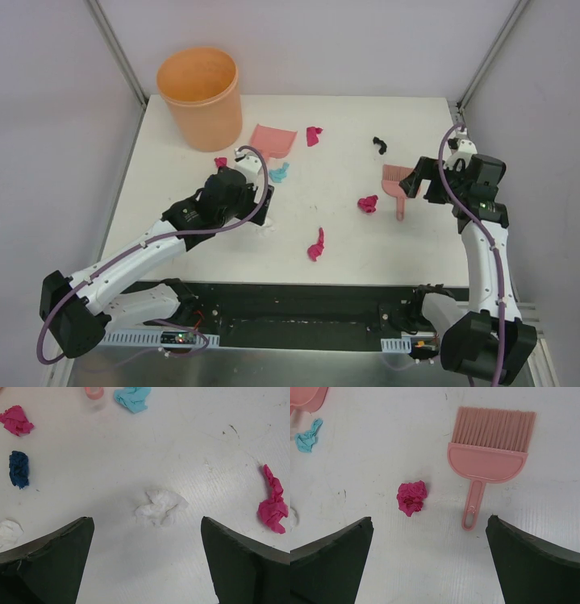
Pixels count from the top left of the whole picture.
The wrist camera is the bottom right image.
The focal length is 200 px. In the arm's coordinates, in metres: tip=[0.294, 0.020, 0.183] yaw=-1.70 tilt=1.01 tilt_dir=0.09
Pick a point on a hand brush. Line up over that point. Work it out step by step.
Hand brush: at (488, 459)
Going straight down, the gripper lands at: (465, 518)
Error right in the image ≈ 0.037 m
Error up in the image ≈ 0.089 m
Image right, in the arm's axes = (cos(yaw), sin(yaw)) = (cos(-1.70), sin(-1.70)) = (-0.129, -0.992)
Image up, in the arm's axes = (-sin(yaw), cos(yaw)) = (0.992, -0.129)
Move = error right × image right + error up × image up = 0.037 × (-0.129, -0.992) + 0.089 × (0.992, -0.129) = (0.084, -0.048) m
Target = tip + move = (0.294, 0.020) + (0.084, -0.048) = (0.378, -0.028) m
Distance to move = √(0.084² + (-0.048)²) = 0.097 m
Lined up before the move (within 0.02 m)? 0.097 ≥ 0.02, so no
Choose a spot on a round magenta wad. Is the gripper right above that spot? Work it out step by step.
Round magenta wad: at (411, 497)
Going straight down, the gripper lands at: (465, 518)
Error right in the image ≈ -0.084 m
Error up in the image ≈ 0.034 m
Image right, in the arm's axes = (cos(yaw), sin(yaw)) = (cos(-1.70), sin(-1.70)) = (-0.129, -0.992)
Image up, in the arm's axes = (-sin(yaw), cos(yaw)) = (0.992, -0.129)
Move = error right × image right + error up × image up = -0.084 × (-0.129, -0.992) + 0.034 × (0.992, -0.129) = (0.045, 0.079) m
Target = tip + move = (0.294, 0.020) + (0.045, 0.079) = (0.339, 0.099) m
Distance to move = √(0.045² + 0.079²) = 0.091 m
Lined up (within 0.02 m)? 0.091 ≥ 0.02, so no
